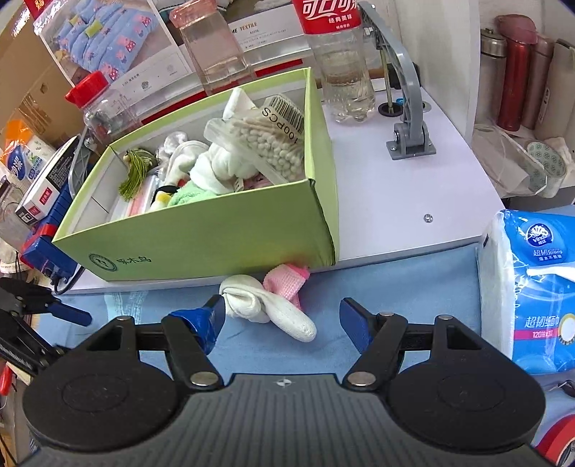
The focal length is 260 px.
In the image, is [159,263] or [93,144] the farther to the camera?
[93,144]

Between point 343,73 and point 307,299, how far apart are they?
229 mm

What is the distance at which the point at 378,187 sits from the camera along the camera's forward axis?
229 millimetres

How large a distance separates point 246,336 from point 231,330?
15 mm

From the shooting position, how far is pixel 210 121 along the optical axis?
6.76 inches

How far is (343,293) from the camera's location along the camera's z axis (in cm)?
19.8

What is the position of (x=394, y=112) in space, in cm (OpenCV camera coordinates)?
(13.3, -14.9, 28.2)

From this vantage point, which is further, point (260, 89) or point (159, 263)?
point (260, 89)

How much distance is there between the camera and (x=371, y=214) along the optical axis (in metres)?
0.216

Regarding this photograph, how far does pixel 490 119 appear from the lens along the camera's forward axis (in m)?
0.358

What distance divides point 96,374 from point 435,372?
8.5 centimetres

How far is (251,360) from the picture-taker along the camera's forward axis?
193 millimetres

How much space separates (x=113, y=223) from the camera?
0.170 meters

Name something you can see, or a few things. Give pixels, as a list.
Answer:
- blue-and-white plastic tissue pack (536, 284)

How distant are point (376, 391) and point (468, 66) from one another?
0.893 feet

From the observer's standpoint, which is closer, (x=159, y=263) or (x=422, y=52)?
(x=159, y=263)

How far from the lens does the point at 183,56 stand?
12.69 inches

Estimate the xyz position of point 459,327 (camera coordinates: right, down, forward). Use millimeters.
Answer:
(59, 31, 74)
